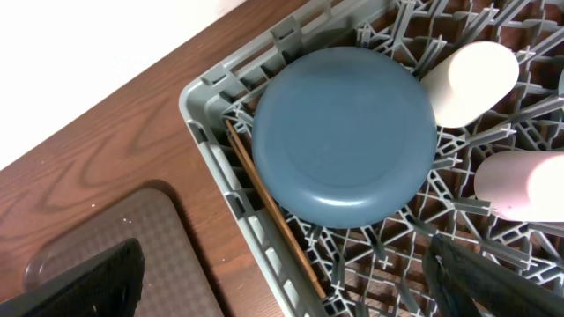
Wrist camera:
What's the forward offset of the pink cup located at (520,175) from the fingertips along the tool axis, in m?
0.151 metres

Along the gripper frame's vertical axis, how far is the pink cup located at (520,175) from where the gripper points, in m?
down: 0.047 metres

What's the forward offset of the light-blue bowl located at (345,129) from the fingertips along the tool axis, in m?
0.187 metres

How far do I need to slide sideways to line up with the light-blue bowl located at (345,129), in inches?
right: 2.4 inches

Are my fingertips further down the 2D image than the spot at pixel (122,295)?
no

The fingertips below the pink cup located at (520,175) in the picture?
yes

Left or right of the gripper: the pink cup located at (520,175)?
right

